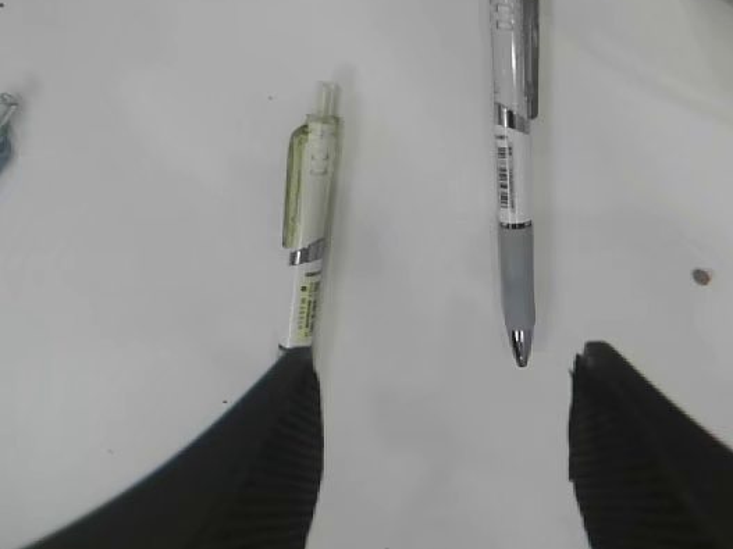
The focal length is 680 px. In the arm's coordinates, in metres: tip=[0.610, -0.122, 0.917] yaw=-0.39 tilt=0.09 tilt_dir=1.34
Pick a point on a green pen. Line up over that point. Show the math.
Green pen: pixel (309, 213)
Spot straight below the gripper: (439, 175)
Error right in the image: about -0.045 m
Error up in the image: about -0.011 m
Image right, in the arm's axes = (cos(yaw), sin(yaw)) = (cos(-0.39), sin(-0.39)) = (0.925, -0.380)
Image up, in the arm's axes = (-sin(yaw), cos(yaw)) = (0.380, 0.925)
Move = error right * image right + error up * image up = -0.045 * (0.925, -0.380) + (-0.011) * (0.380, 0.925) = (-0.046, 0.007) m
New position = tip + move = (0.610, -0.122) + (-0.046, 0.007) = (0.564, -0.115) m
Distance to move = sqrt((-0.046)^2 + 0.007^2) = 0.047 m
Lined up to begin with (within 0.02 m)? 0.047 >= 0.02, so no
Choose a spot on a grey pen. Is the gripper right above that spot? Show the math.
Grey pen: pixel (509, 178)
Spot straight below the gripper: (439, 175)
Error right in the image: about 0.023 m
Error up in the image: about 0.002 m
Image right, in the arm's axes = (cos(yaw), sin(yaw)) = (cos(-0.39), sin(-0.39)) = (0.925, -0.380)
Image up, in the arm's axes = (-sin(yaw), cos(yaw)) = (0.380, 0.925)
Move = error right * image right + error up * image up = 0.023 * (0.925, -0.380) + 0.002 * (0.380, 0.925) = (0.022, -0.007) m
New position = tip + move = (0.610, -0.122) + (0.022, -0.007) = (0.632, -0.129) m
Distance to move = sqrt(0.022^2 + (-0.007)^2) = 0.023 m
Lined up (within 0.02 m)? 0.023 >= 0.02, so no
